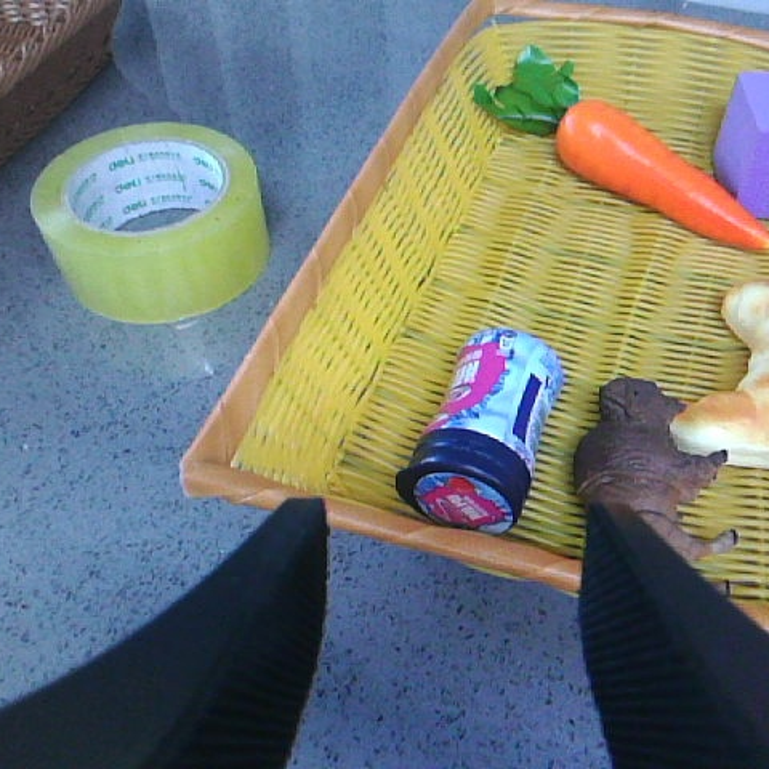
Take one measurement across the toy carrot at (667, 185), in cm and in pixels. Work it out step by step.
Physical size ≈ 17.9 cm
Endpoints: (512, 75), (758, 249)
Size in pixels = √((758 - 512)² + (249 - 75)²) = 301 px
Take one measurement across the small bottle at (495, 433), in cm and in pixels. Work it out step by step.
Physical size ≈ 4.0 cm
Endpoints: (443, 407), (533, 452)
Size in pixels = √((533 - 443)² + (452 - 407)²) = 101 px
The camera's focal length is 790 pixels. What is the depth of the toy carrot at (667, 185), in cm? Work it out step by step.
Distance = focal length · physical size / size in pixels = 790 · 17.9 / 301 = 47.0 cm
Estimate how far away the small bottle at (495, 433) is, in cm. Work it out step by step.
Distance = focal length · physical size / size in pixels = 790 · 4.0 / 101 = 31.3 cm
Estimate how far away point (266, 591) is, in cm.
8.5
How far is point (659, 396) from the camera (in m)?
0.34
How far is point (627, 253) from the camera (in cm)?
43.9
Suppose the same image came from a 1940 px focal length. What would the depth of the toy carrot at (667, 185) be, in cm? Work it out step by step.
Distance = focal length · physical size / size in pixels = 1940 · 17.9 / 301 = 115.4 cm
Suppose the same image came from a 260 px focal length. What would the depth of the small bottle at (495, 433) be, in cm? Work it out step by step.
Distance = focal length · physical size / size in pixels = 260 · 4.0 / 101 = 10.3 cm
